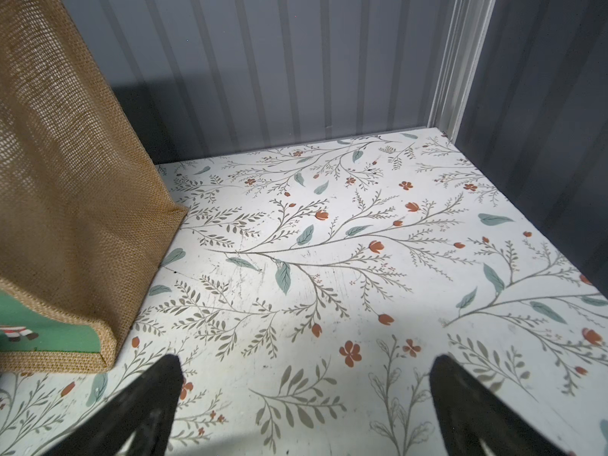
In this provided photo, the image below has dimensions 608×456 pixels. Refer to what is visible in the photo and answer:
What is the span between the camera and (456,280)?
0.747 feet

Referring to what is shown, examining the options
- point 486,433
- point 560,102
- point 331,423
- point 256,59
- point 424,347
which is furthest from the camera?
point 256,59

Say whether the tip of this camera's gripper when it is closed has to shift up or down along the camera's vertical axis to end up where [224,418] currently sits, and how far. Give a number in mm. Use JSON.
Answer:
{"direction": "down", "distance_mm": 71}

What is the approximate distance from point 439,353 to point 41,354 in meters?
0.313

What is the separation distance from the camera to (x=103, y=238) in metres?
0.221

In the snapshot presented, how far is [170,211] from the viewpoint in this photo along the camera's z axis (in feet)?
0.984

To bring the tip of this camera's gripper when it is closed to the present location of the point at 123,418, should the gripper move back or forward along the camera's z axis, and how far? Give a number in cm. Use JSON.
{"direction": "back", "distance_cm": 2.7}

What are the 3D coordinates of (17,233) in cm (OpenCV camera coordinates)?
(-17.2, 0.3, 15.6)

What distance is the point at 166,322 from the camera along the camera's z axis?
22.8 cm

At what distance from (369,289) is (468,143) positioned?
0.343 metres

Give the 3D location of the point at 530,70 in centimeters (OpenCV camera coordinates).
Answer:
(27.3, -17.6, 29.9)

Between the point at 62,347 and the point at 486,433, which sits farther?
the point at 62,347

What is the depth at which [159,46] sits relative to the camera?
1.159 feet

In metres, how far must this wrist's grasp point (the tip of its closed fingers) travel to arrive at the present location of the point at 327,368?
0.106

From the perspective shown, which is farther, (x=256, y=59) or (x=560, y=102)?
(x=256, y=59)

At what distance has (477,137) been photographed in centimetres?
39.7

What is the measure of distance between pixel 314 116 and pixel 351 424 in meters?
0.391

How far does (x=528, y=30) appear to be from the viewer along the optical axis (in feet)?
0.972

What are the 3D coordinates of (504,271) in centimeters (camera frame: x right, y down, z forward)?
(18.2, 3.6, 22.9)

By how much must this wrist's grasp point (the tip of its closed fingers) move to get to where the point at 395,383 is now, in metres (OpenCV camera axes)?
(0.062, 0.052, 0.083)

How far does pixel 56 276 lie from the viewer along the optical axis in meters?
0.178

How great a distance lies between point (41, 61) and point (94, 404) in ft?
0.744

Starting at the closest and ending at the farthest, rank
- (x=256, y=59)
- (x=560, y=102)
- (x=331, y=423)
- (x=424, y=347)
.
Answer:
(x=331, y=423) < (x=424, y=347) < (x=560, y=102) < (x=256, y=59)

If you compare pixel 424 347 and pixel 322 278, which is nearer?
pixel 424 347

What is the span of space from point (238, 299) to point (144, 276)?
0.096 metres

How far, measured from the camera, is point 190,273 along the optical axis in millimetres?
265

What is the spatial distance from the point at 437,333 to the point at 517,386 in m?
0.053
